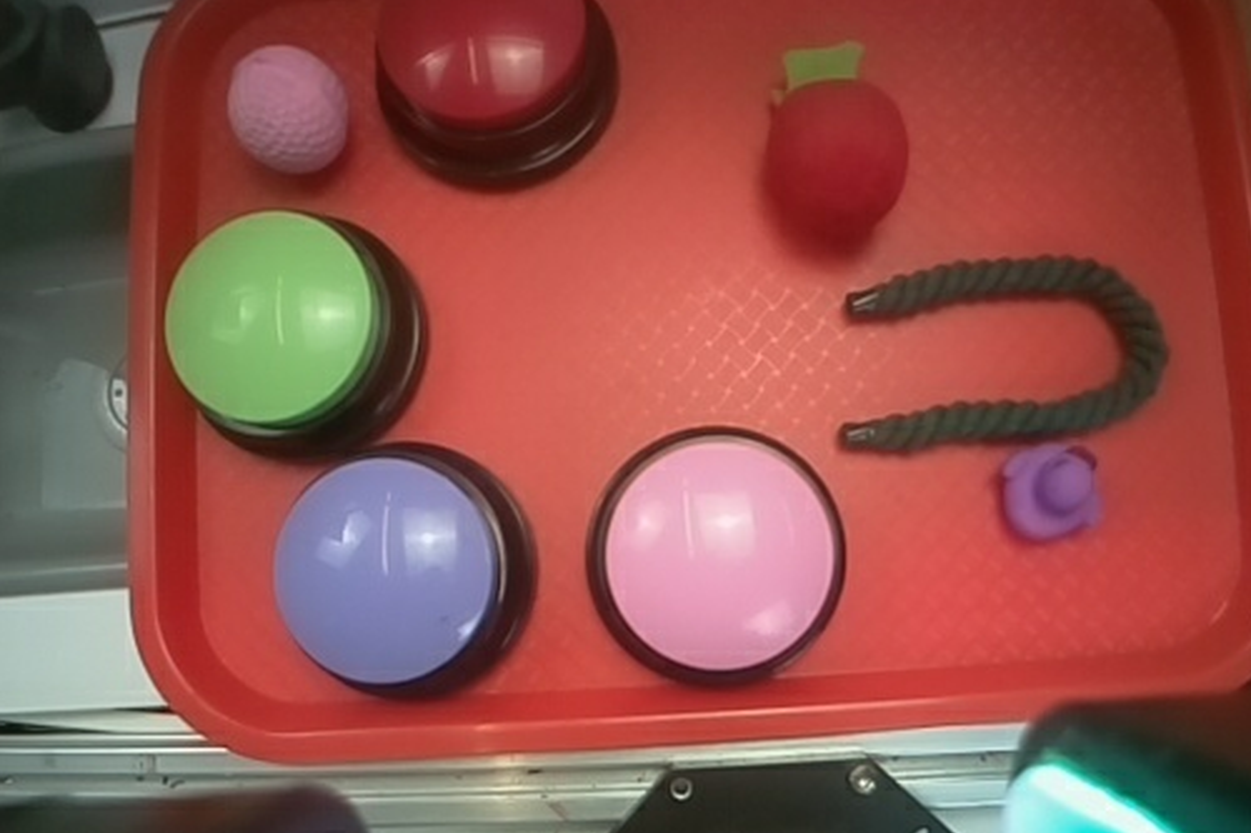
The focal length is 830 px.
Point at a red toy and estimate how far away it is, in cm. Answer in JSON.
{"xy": [834, 158], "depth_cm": 26.2}
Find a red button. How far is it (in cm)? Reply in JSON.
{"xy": [486, 31], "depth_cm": 26.3}
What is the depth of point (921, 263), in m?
0.293
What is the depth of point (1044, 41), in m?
0.298
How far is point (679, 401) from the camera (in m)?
0.291
